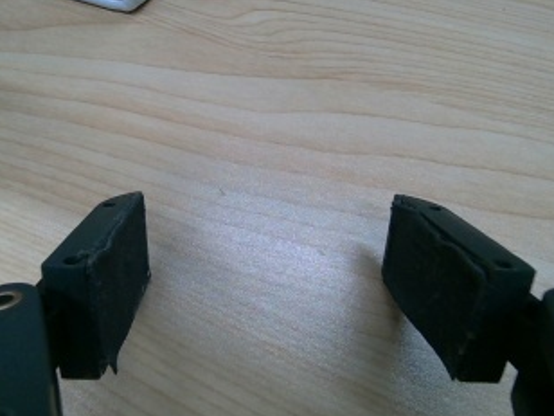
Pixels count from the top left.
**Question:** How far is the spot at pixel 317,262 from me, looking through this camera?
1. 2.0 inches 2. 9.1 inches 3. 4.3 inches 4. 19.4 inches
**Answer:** 3. 4.3 inches

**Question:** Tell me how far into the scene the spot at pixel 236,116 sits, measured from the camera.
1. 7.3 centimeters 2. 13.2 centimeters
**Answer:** 2. 13.2 centimeters

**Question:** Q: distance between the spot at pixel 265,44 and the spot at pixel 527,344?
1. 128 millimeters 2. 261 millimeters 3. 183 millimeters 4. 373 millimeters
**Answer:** 1. 128 millimeters

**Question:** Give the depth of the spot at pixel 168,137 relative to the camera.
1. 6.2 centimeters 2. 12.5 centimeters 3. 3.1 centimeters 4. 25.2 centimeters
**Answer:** 2. 12.5 centimeters

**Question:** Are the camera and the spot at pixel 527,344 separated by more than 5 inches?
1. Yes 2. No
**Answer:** 2. No

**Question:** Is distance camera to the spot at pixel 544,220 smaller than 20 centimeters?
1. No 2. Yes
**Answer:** 2. Yes

